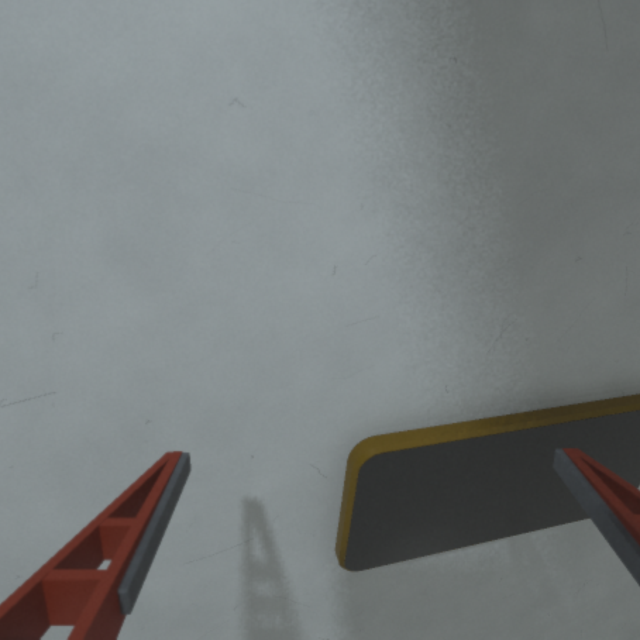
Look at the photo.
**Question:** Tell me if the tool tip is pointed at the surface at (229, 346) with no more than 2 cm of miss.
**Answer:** No.

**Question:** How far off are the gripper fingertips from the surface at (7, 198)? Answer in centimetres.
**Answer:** 10.0 cm.

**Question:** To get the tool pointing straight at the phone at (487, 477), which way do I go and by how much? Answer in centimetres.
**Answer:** Right: 5.3 cm and down: 5.5 cm.

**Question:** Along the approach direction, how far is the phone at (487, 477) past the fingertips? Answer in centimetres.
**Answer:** 7.7 cm.

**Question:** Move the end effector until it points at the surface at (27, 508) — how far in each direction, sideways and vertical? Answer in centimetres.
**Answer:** Left: 10.2 cm and down: 3.8 cm.

